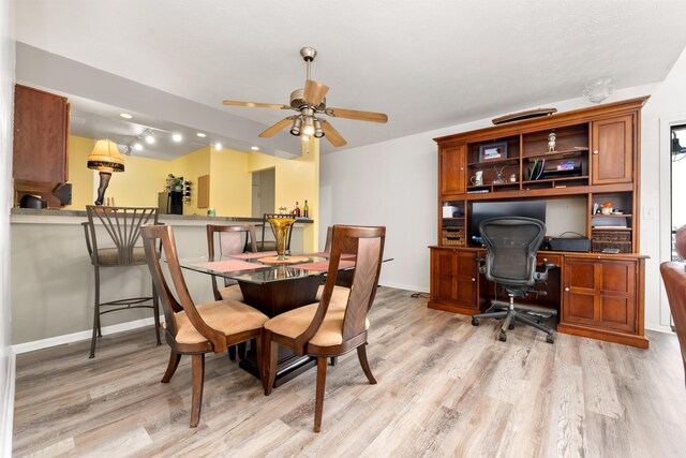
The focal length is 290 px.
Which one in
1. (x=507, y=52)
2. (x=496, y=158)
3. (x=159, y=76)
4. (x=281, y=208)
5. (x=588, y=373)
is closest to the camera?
(x=588, y=373)

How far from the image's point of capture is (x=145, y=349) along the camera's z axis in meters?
2.30

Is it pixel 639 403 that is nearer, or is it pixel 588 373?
pixel 639 403

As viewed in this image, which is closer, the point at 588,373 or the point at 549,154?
the point at 588,373

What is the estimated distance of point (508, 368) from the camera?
204 centimetres

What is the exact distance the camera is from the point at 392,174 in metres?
4.87

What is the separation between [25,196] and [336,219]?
13.8 feet

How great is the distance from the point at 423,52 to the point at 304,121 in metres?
1.18

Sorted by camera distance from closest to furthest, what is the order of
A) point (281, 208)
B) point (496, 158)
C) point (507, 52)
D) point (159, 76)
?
point (507, 52), point (159, 76), point (496, 158), point (281, 208)

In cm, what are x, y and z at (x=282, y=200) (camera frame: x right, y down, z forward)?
(-107, -51, 506)

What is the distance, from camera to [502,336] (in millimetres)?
2516

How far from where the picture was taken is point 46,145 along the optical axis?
2.31 metres

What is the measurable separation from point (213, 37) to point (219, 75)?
0.60 m

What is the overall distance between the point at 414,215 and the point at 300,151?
208 cm

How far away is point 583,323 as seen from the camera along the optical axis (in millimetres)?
2666

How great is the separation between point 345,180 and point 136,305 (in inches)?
153

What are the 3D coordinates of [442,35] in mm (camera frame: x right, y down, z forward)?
(757, -1473, 2182)

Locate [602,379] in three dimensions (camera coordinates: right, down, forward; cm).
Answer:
(172, 99, 189)

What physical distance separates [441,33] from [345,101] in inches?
54.7

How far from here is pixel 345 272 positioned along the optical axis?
2643mm

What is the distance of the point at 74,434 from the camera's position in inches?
53.5

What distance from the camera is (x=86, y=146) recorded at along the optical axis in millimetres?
5172
